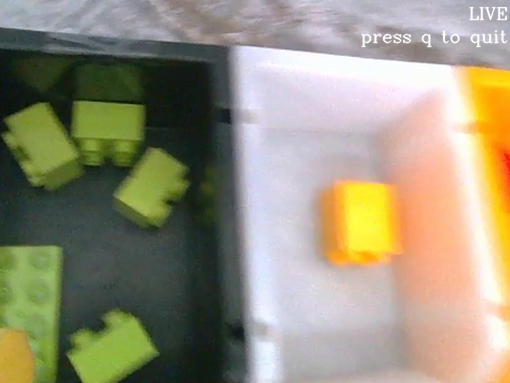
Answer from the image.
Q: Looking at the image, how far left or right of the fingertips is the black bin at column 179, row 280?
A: The left/right displacement of the black bin at column 179, row 280 relative to the tool tip is 0.049 m left.
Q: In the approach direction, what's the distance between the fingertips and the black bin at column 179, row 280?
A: The forward offset of the black bin at column 179, row 280 from the gripper's fingertips along the gripper's pointing direction is 0.139 m.
